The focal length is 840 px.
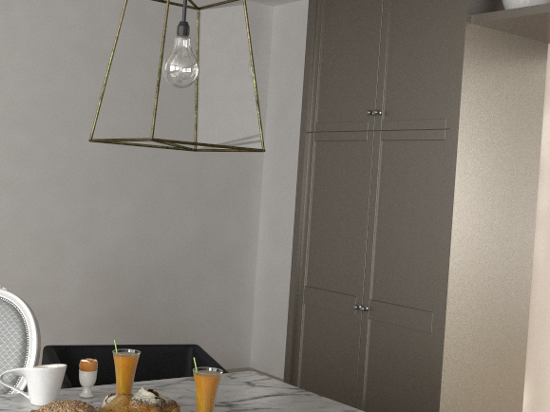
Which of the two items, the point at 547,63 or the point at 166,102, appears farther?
the point at 166,102

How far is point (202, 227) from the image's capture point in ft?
17.3

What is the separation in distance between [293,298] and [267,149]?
1.41 meters

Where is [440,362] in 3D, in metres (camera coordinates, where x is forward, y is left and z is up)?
(3.59, -0.70, -0.66)

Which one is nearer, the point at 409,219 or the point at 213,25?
the point at 213,25

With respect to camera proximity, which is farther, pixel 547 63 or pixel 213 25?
pixel 547 63

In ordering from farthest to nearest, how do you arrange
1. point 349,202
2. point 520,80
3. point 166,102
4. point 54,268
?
point 166,102
point 54,268
point 349,202
point 520,80

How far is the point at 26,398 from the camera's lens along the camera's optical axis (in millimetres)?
2233

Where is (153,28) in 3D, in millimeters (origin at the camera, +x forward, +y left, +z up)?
(4967, 721, 1056)

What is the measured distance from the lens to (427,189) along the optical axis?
3.72 m

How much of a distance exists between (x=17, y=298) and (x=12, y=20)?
2308 millimetres

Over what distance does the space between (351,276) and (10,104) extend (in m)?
2.03

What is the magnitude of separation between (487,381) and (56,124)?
8.61 feet

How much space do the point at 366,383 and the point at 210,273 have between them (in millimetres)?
1630

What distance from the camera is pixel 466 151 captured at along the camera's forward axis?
11.8 ft

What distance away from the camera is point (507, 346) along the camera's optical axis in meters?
3.84

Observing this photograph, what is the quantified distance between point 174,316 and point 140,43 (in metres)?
1.66

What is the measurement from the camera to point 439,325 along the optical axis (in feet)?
11.8

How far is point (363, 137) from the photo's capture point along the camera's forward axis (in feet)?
13.3

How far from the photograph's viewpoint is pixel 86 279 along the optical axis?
4.80m

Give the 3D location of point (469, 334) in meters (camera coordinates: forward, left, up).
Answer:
(3.68, -0.84, -0.56)

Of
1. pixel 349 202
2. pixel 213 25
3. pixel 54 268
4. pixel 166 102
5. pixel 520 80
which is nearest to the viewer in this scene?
pixel 213 25

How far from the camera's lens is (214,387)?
1954 millimetres
